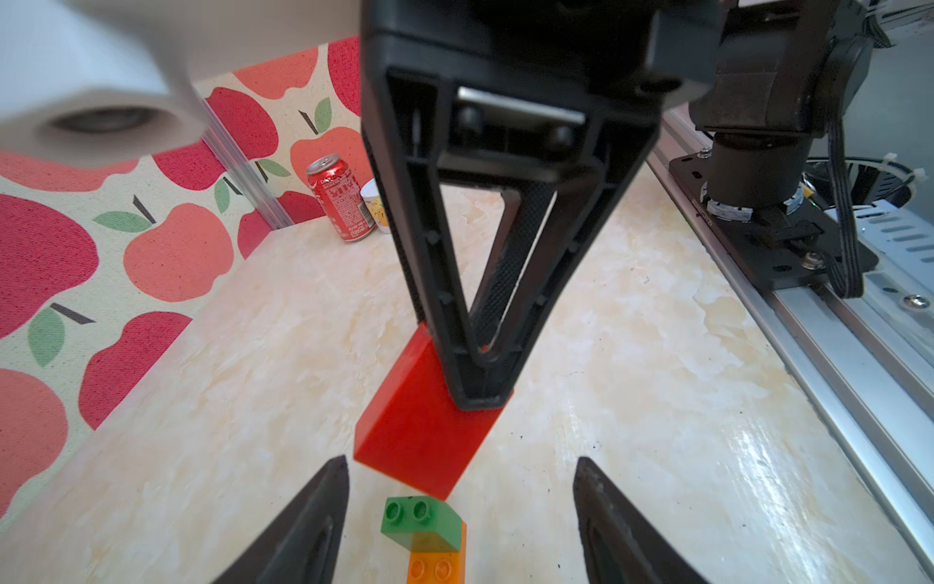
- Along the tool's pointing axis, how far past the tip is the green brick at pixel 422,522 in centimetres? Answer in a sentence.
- For the fingertips to be even with the green brick at pixel 422,522, the arm must advance 3.1 cm.
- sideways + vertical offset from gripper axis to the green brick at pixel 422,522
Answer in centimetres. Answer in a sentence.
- It's 1.9 cm left and 8.1 cm down in the gripper's frame.
